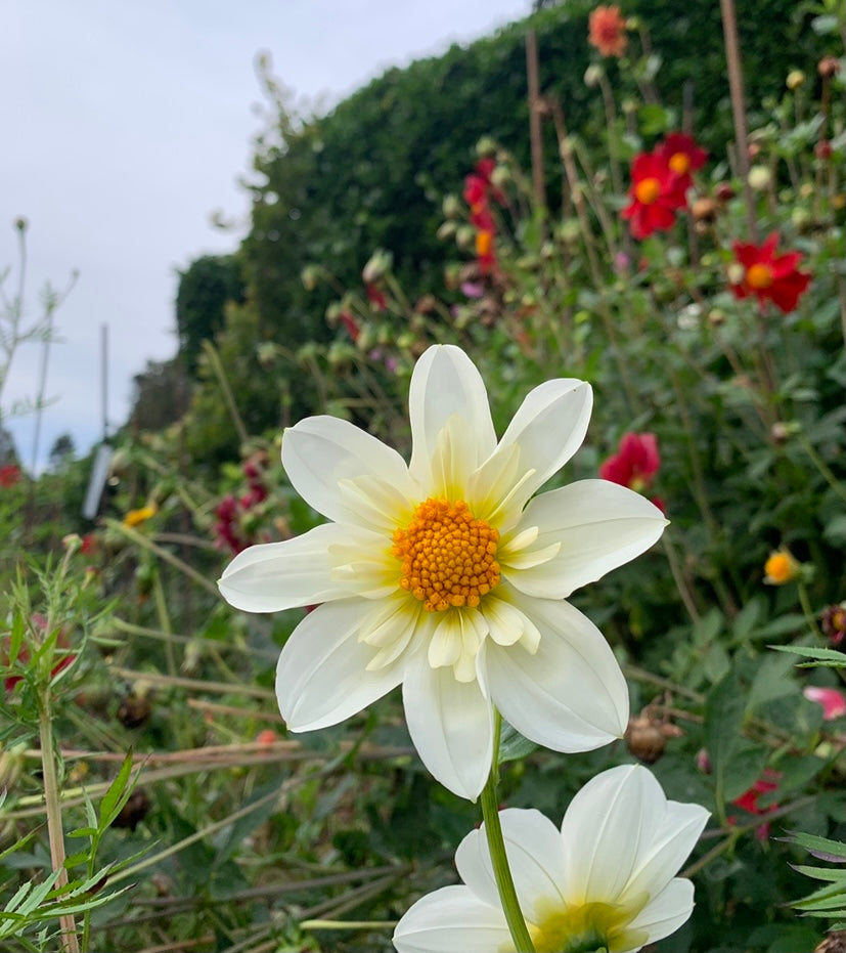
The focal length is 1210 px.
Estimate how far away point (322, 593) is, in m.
0.264
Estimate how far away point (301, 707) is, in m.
0.258
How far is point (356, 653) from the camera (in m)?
0.263
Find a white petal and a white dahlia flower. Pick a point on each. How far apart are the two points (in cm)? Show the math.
White petal: at (579, 535), depth ≈ 26.1 cm
White dahlia flower: at (449, 573), depth ≈ 26.5 cm
Offset across the image ≈ 2.9 cm
Depth offset = 26.5 - 26.1 = 0.4 cm
Straight-line distance = √(offset across the image² + depth offset²) = √(2.9² + 0.4²) = 2.9 cm
